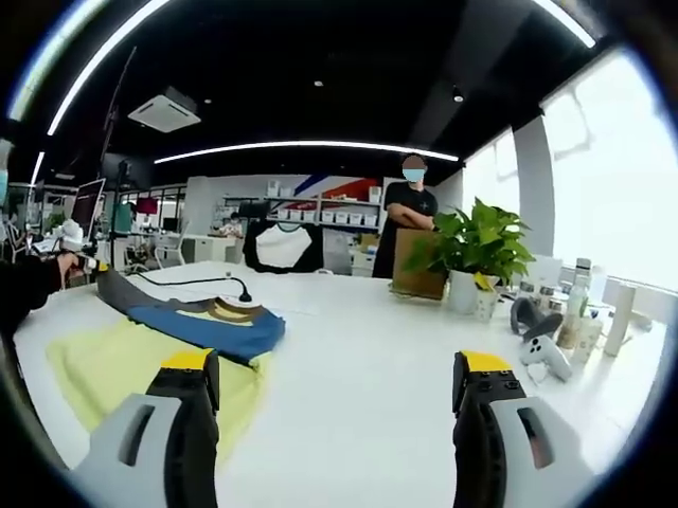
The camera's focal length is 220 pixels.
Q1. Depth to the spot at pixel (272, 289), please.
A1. Roughly 741 mm.

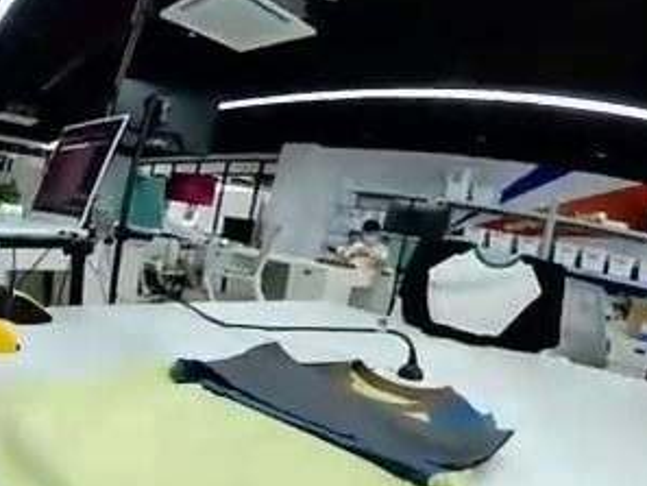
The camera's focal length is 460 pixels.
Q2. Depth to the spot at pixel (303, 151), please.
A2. Roughly 6883 mm.

